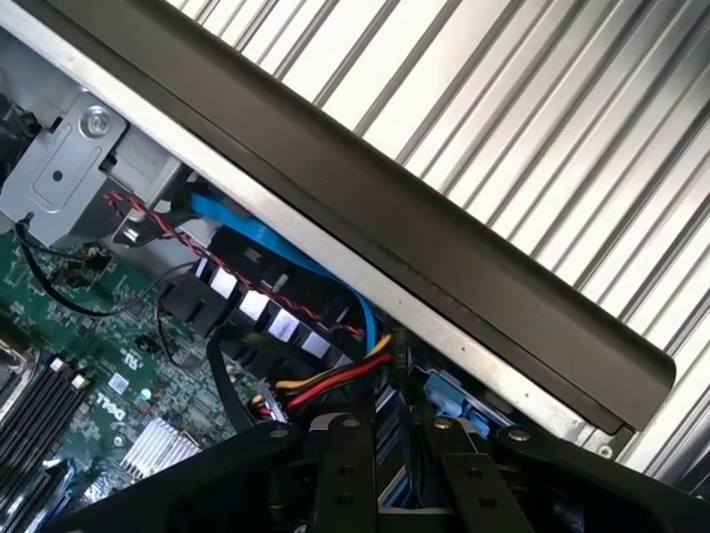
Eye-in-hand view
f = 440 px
Of point 641,160 and point 448,225, which has the smaller depth?
Answer: point 448,225
Looking at this photo, what's the depth of point 449,63 in cm? A rough figure will do. Leave out the unit.
Answer: 34
Work out whether point 563,468 or point 578,200 is the more distant one.
Answer: point 578,200
Point 449,63 from point 578,200, distance in cm? A rough figure will do. Leave out the unit.
Answer: 14
